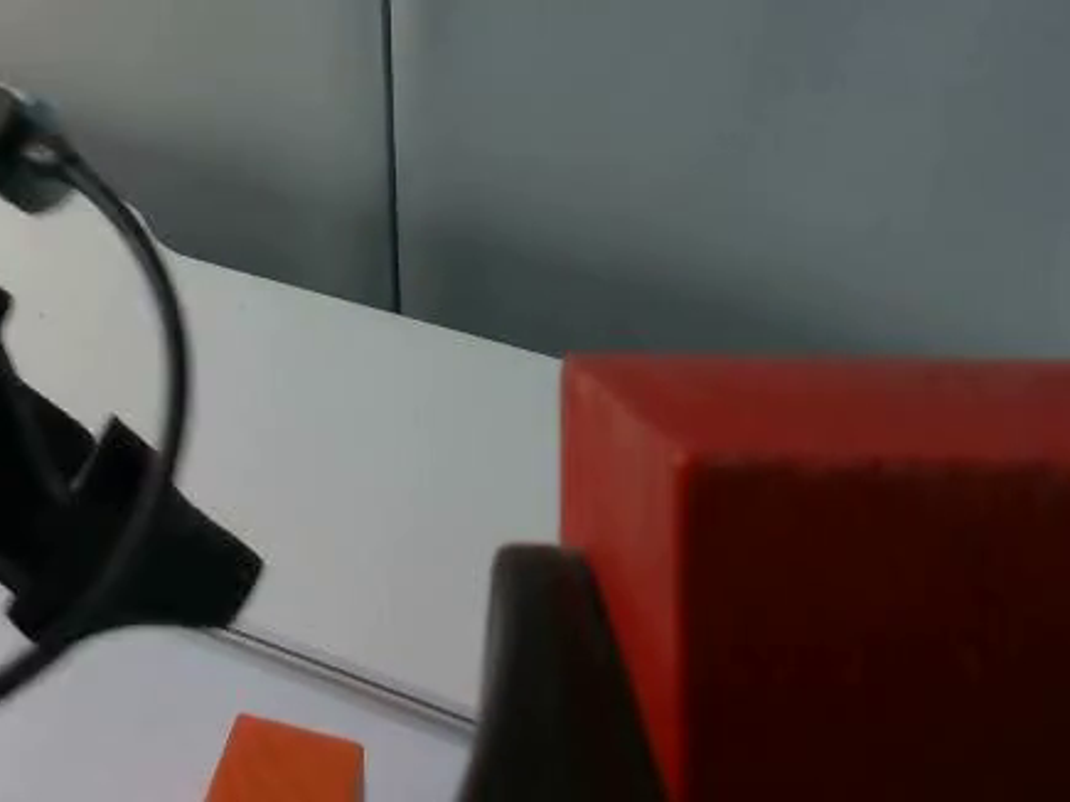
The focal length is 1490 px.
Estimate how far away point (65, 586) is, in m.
0.375
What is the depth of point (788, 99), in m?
0.662
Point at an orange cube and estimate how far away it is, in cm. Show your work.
Position in the image: (289, 766)
Endpoints: (220, 757), (365, 757)
Span in pixels = 365 - 220 = 145 px
Actual span ~ 5.2 cm
Distance = focal length * actual span / span in pixels = 1490 * 5.2 / 145 = 53.4 cm
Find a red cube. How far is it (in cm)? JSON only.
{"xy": [852, 567], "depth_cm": 8.3}
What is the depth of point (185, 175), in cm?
87.8
